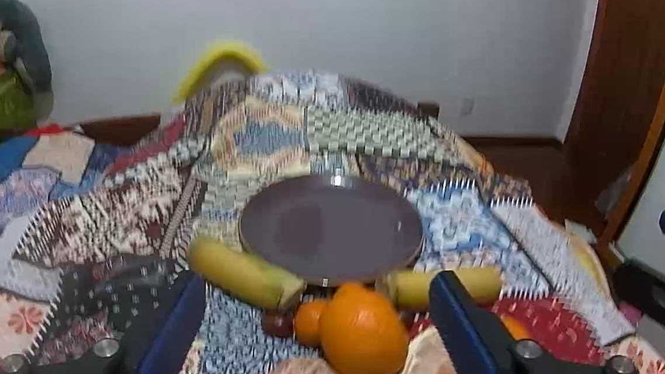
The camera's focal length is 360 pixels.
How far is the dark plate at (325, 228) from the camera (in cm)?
38.2
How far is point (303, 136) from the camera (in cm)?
63.0
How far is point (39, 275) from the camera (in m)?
0.29
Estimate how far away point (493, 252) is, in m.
0.36
